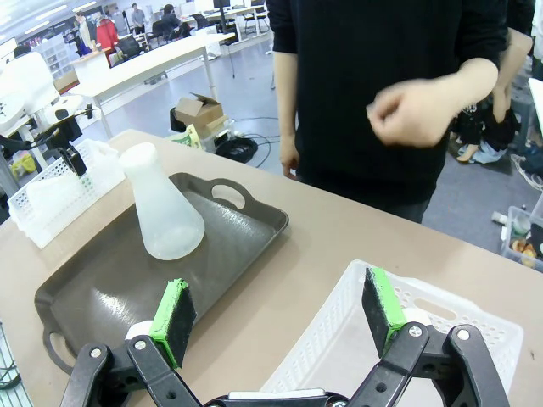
Q1. What distance is there between the spot at pixel x=507, y=136 and the spot at pixel x=389, y=301?
A. 2158mm
B. 1089mm
A1. A.

Q2. At what distance from the camera does the spot at pixel x=391, y=220 appear?
A. 465mm
B. 1444mm
C. 820mm
A2. A.

Q3. the spot at pixel x=507, y=136 further from lens than the spot at pixel x=513, y=364
A. No
B. Yes
A3. B.

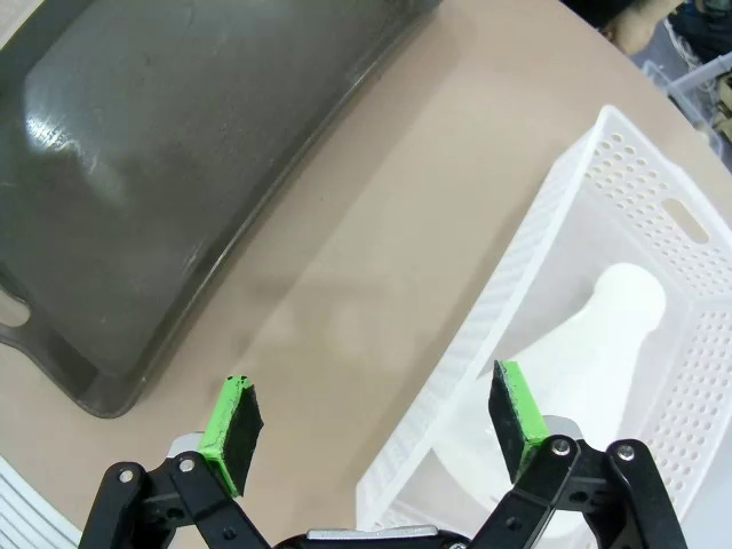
Q4. What distance is there between the spot at pixel x=144, y=311 and the spot at pixel x=351, y=450?
A. 332mm
B. 156mm
A4. B.

Q5. At what distance from the camera does the spot at pixel x=675, y=424 appear?
A. 81mm
B. 430mm
C. 247mm
D. 142mm
A5. C.

Q6. the spot at pixel x=351, y=450 further from lens than the spot at pixel x=657, y=471
A. Yes
B. No
A6. A.

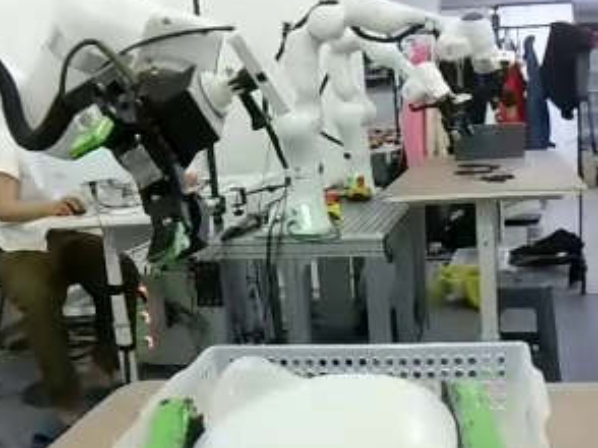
Q7. What distance is there between the spot at pixel x=175, y=432 and the spot at pixel x=342, y=218?
A. 1142mm
B. 2292mm
A7. B.

Q8. At what distance from the camera does the spot at pixel x=342, y=218 appear?
A. 2428mm
B. 3873mm
C. 6176mm
A8. A.

Q9. the spot at pixel x=137, y=51 further from lens than the spot at pixel x=247, y=273
A. No
B. Yes
A9. A.

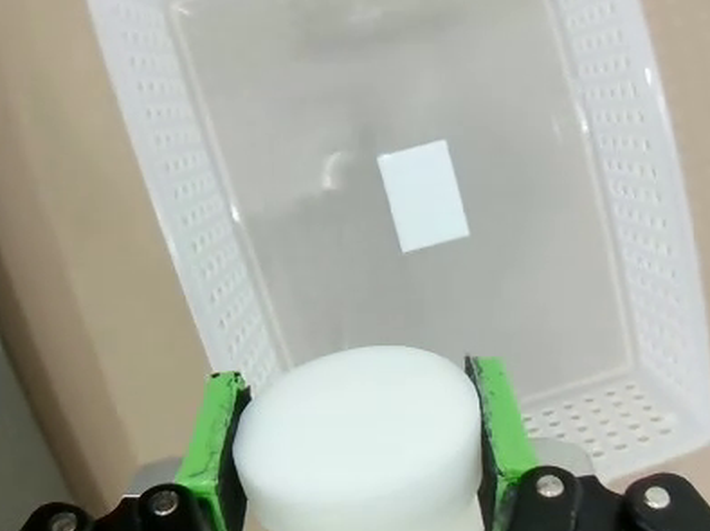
Q10. What distance is there between the spot at pixel x=705, y=468 and the spot at pixel x=617, y=341?
A. 508mm
B. 124mm
C. 251mm
A10. B.

Q11. At what distance from the camera does the spot at pixel x=63, y=434 appear?
A. 363mm
B. 740mm
C. 254mm
D. 518mm
A11. A.

Q12. the spot at pixel x=368, y=42 further from lens than the spot at pixel x=640, y=112
A. Yes
B. No
A12. A.

